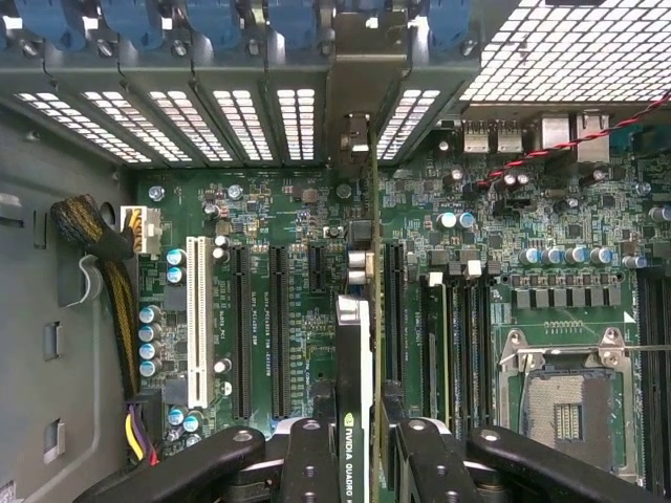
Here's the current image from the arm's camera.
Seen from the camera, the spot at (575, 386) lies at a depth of 22.6 centimetres.
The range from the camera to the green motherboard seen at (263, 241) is 22.2 centimetres.
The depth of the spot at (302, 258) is 22.3 centimetres.
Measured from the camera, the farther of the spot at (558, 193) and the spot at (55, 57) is the spot at (558, 193).
